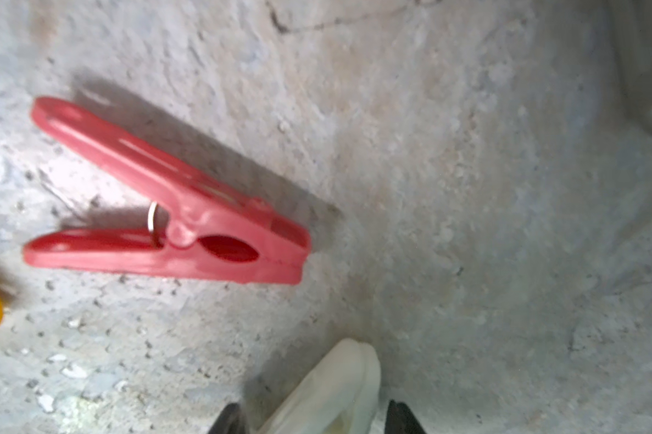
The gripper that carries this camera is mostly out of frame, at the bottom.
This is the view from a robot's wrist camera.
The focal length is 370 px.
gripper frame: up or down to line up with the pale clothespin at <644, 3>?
up
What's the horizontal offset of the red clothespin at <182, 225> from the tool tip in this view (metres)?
0.024 m to the left
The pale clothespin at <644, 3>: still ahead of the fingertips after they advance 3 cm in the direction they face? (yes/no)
no
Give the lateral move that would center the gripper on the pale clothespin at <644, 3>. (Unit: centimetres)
6.2 cm to the right
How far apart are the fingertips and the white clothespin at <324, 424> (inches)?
around 0.2 in
